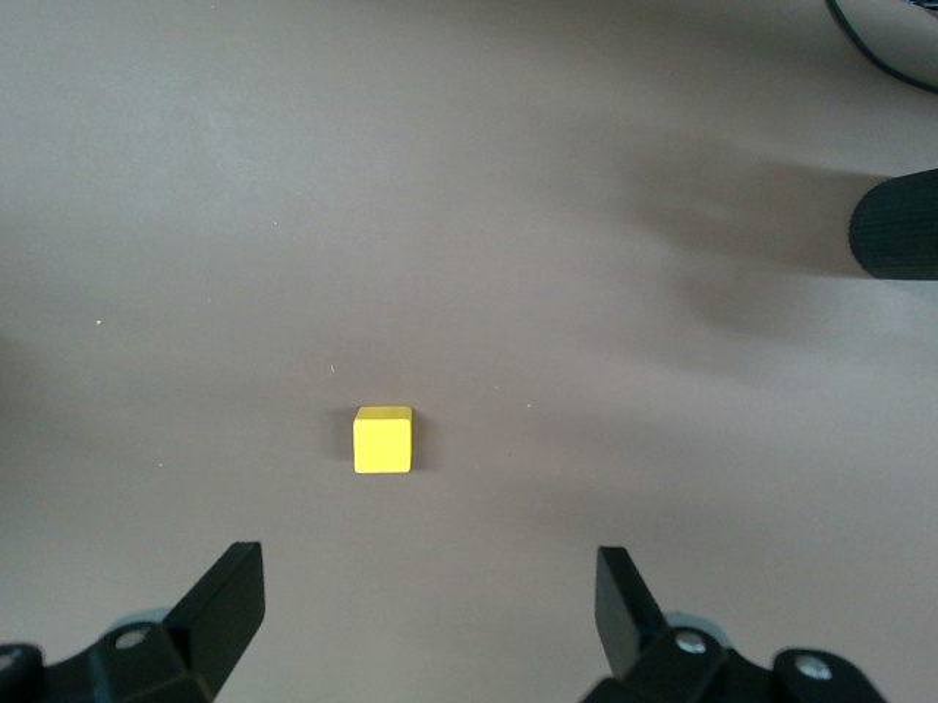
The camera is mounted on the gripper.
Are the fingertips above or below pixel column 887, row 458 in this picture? below
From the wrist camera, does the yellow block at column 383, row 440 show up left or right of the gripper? left
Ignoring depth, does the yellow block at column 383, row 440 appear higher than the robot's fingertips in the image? yes
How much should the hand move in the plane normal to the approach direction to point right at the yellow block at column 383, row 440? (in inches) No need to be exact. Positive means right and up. [-3, -2]
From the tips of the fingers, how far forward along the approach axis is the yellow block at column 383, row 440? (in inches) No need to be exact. 13
